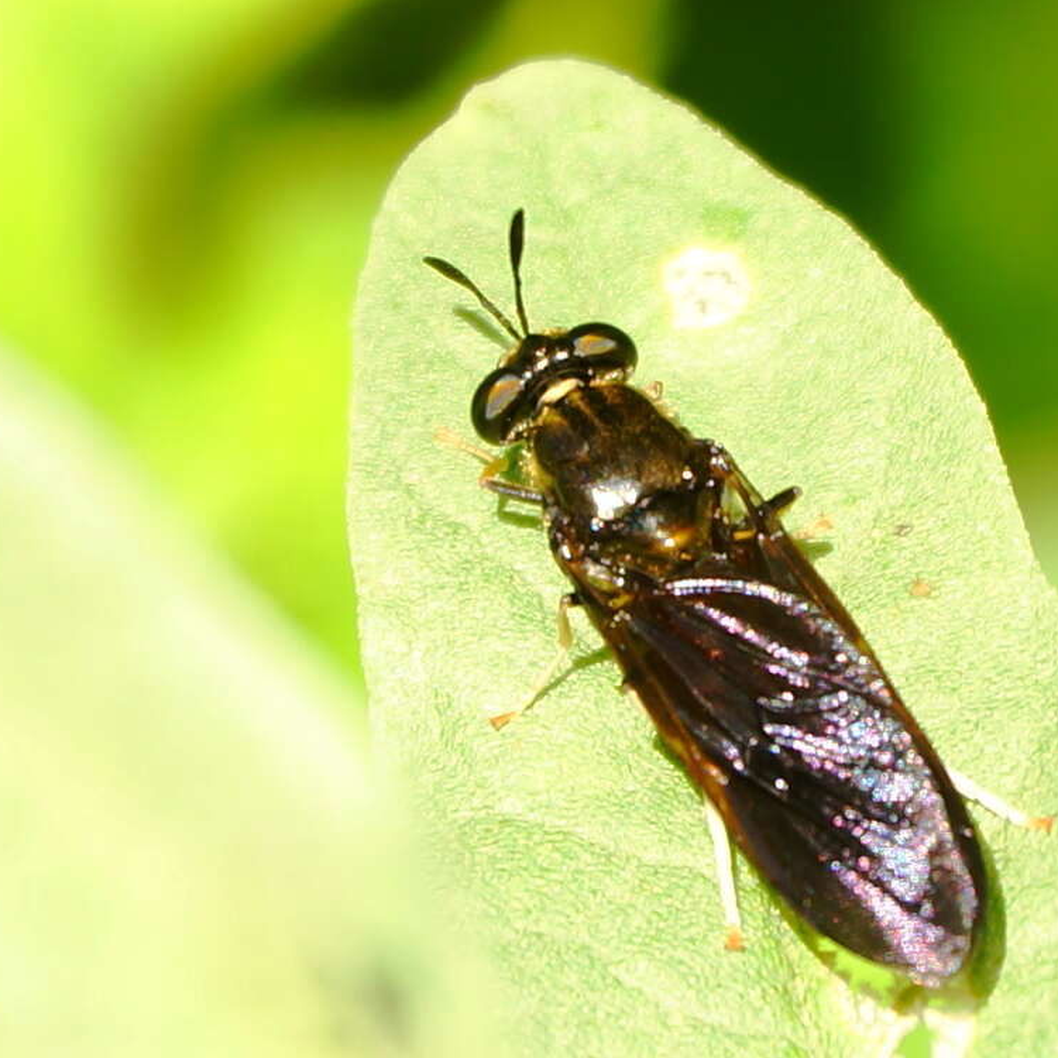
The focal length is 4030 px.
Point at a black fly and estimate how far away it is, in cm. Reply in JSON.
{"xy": [735, 645], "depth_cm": 9.5}
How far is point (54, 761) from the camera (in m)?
0.072
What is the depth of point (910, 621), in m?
0.070
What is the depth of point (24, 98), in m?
0.113
